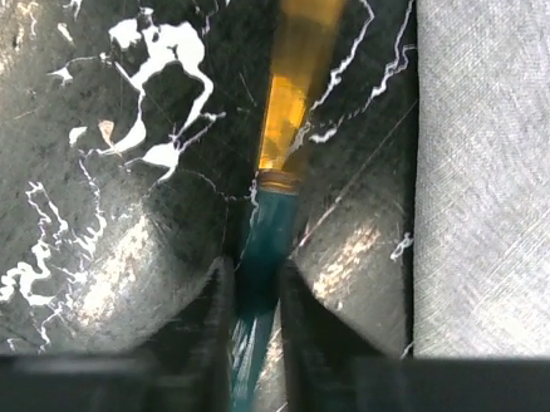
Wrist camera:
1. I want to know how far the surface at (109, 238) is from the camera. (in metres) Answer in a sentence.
The surface at (109, 238) lies at roughly 0.144 m from the camera.
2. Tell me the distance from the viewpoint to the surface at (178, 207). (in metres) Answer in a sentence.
From where the picture was taken, the surface at (178, 207) is about 0.144 m away.
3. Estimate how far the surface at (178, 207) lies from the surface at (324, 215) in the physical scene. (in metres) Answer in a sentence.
The Euclidean distance from the surface at (324, 215) to the surface at (178, 207) measures 0.044 m.
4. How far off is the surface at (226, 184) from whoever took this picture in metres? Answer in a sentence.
Seen from the camera, the surface at (226, 184) lies at a depth of 0.144 m.
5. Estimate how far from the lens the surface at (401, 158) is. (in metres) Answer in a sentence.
Measured from the camera, the surface at (401, 158) is 0.148 m away.
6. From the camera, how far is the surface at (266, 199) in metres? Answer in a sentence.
The surface at (266, 199) has a depth from the camera of 0.143 m.
